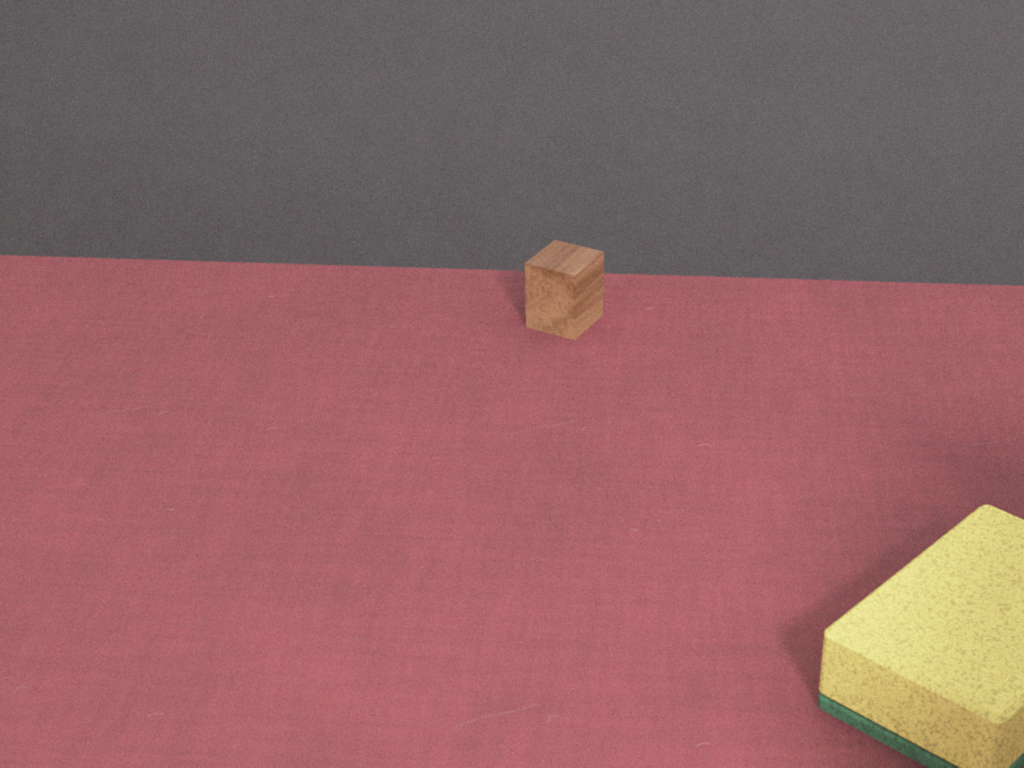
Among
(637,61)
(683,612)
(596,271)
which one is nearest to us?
(683,612)

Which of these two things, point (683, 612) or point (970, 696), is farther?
point (683, 612)

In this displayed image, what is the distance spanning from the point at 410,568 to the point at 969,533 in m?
0.209

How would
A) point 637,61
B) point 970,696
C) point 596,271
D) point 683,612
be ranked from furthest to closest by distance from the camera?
point 637,61, point 596,271, point 683,612, point 970,696

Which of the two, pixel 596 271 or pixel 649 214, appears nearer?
pixel 596 271

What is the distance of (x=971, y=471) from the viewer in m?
0.726

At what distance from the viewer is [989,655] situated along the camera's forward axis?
570mm

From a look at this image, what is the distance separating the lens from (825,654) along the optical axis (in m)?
0.586

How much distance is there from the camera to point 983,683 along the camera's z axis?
0.558 metres

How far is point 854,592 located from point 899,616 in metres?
0.068

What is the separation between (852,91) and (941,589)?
0.554 m

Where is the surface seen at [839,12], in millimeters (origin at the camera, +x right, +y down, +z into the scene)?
(200, -227, 1065)

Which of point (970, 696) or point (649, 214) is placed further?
point (649, 214)

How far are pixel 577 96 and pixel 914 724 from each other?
24.44 inches

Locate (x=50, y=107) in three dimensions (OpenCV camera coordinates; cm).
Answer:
(-30.4, -18.2, 114.8)

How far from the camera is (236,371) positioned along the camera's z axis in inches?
31.79

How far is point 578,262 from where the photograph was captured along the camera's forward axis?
82.3 centimetres

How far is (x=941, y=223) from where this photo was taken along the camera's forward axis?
44.42 inches

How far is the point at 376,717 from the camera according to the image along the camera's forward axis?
59.9cm

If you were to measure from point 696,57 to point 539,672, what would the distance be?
0.570 m

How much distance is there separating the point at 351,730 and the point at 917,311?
0.389 metres

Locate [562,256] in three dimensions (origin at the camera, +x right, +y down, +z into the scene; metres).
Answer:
(0.024, -0.060, 0.828)

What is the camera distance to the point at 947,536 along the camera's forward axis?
0.627 m
